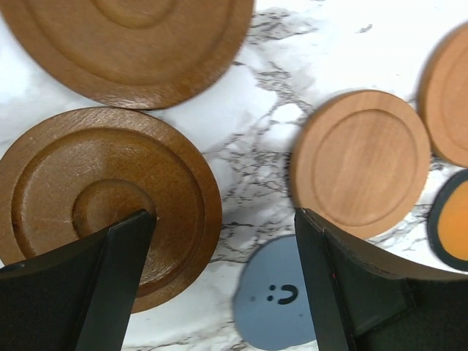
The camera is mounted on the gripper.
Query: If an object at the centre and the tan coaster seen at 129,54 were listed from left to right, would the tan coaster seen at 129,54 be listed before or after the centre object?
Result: Before
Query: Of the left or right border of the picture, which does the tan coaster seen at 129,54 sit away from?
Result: Right
